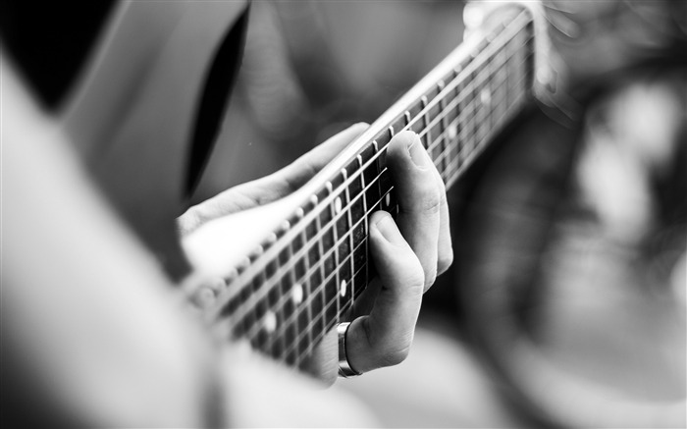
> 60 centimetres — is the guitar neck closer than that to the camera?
no
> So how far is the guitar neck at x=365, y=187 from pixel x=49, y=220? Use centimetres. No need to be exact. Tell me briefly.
They're about 37 centimetres apart.
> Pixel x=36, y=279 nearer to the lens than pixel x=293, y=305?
yes
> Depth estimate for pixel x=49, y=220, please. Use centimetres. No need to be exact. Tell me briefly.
I'd estimate 61 centimetres.
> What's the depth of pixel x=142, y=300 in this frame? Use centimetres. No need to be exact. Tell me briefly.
Roughly 63 centimetres.
